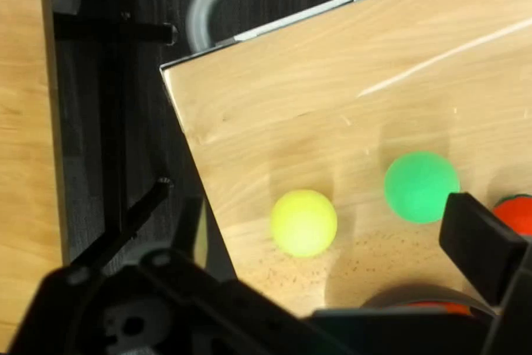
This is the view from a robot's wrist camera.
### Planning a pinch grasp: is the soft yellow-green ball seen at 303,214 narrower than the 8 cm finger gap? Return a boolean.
true

